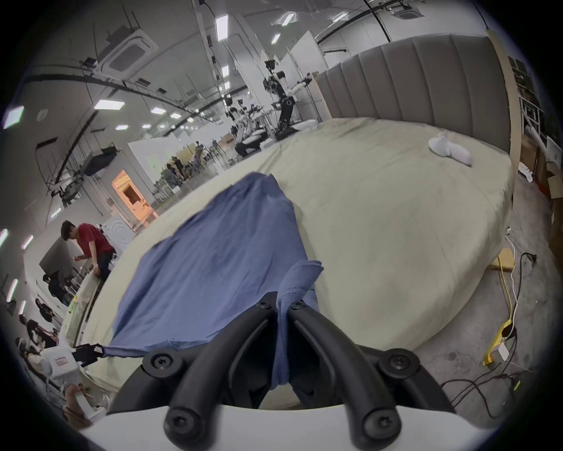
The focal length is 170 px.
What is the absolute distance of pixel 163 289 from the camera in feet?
0.98

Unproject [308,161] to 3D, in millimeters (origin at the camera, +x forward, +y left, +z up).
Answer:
(500, -85, 203)

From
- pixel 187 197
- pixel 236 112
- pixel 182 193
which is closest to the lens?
pixel 187 197

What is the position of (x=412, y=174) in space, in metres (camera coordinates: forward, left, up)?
(0.250, -0.256, 0.101)

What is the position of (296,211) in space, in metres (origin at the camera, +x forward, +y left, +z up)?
(0.322, -0.028, 0.027)

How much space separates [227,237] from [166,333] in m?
0.22

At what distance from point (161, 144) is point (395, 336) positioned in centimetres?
890.6

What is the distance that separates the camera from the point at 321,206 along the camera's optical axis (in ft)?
0.98

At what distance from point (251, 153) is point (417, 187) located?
410.5cm

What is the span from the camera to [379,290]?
0.15 meters

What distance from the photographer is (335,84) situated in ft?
2.33

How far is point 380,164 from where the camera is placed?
32.1 cm

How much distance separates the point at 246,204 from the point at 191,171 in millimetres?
7083

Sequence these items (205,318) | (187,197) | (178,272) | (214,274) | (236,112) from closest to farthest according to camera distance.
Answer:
(205,318) < (214,274) < (178,272) < (187,197) < (236,112)

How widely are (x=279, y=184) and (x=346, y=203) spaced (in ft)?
0.73

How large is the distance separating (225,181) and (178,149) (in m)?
7.65

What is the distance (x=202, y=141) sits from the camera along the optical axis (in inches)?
243.47

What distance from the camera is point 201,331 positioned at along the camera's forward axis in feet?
0.57

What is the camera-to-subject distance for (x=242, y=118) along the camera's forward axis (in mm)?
3299

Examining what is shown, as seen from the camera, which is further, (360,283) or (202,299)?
(202,299)

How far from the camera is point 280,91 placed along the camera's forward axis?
6.574 ft

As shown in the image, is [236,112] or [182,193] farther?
[182,193]

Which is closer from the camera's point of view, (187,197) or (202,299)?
(202,299)
